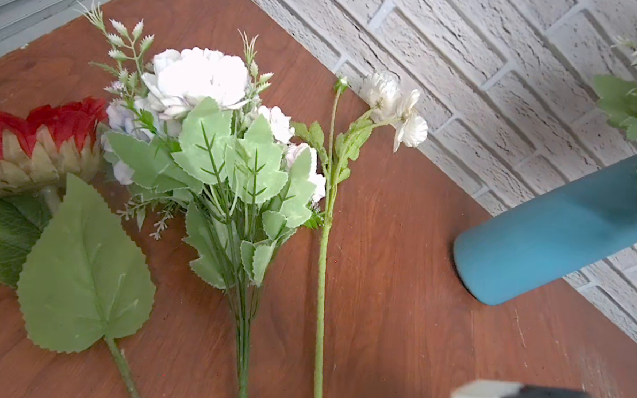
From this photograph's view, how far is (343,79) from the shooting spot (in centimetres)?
51.8

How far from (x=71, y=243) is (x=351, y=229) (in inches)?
10.34

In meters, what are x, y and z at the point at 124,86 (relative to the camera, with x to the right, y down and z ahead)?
(-0.125, -0.067, 0.240)

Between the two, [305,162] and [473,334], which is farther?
[473,334]

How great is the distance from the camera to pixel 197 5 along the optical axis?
1.431ft

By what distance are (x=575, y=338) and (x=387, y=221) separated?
0.414 metres

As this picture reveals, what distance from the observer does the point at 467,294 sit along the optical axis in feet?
1.516

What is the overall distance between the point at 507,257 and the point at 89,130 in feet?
1.391

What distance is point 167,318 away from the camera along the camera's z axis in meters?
0.247

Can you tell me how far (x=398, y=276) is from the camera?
0.403m

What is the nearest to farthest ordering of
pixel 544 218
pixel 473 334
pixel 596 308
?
pixel 544 218
pixel 473 334
pixel 596 308

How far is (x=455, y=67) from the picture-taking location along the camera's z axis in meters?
0.516

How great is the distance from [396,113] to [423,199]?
0.119 metres

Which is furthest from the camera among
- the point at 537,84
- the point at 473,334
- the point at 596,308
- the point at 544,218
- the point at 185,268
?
the point at 596,308

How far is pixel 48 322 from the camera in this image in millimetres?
189

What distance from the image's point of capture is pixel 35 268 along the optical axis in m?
0.184

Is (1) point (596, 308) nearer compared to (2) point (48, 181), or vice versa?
(2) point (48, 181)

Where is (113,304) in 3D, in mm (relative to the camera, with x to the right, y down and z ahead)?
(-124, 60, 217)

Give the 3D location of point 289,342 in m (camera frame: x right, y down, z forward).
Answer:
(-0.024, 0.110, 0.289)

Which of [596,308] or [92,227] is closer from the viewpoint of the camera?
[92,227]

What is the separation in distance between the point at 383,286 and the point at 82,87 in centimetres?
32.3

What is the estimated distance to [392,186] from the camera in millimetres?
483

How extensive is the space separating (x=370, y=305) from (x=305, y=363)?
98 mm
